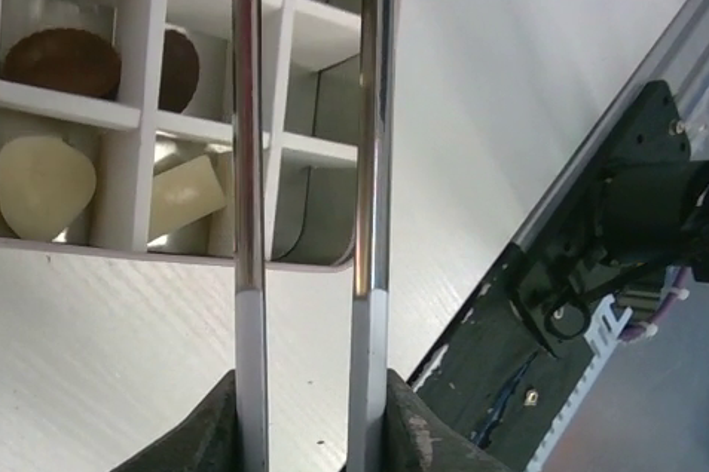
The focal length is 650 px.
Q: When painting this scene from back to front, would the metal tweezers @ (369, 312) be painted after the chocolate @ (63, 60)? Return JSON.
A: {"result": "yes"}
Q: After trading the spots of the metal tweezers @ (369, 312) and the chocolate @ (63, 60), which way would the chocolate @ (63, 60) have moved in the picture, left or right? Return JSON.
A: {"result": "right"}
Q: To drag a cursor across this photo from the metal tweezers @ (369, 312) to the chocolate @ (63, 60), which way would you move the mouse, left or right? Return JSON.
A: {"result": "left"}
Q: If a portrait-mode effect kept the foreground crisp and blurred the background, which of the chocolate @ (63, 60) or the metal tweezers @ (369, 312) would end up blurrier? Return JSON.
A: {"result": "the chocolate"}
